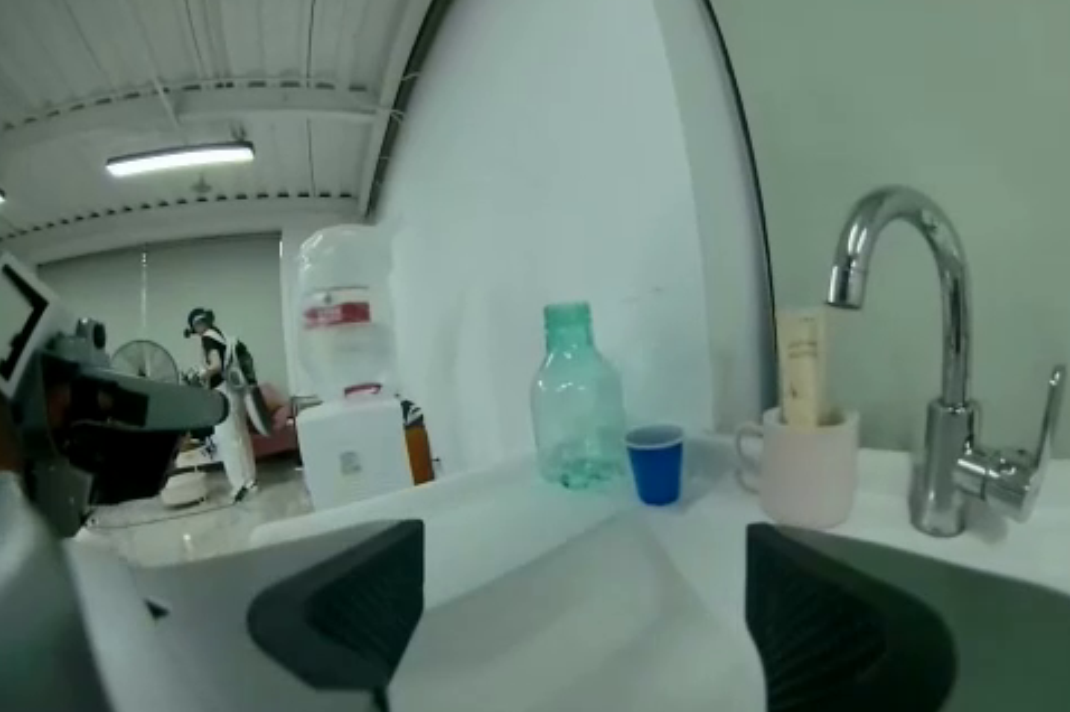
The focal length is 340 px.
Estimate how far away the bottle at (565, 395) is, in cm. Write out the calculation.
True size ≈ 12.0 cm
Edges: (531, 399), (620, 391)
Size in pixels = √((620 - 531)² + (399 - 391)²) = 89 px
Depth = focal length × true size / size in pixels = 340 × 12.0 / 89 = 45.8 cm
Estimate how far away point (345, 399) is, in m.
0.817
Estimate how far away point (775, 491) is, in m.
0.276
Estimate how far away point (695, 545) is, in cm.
27.3
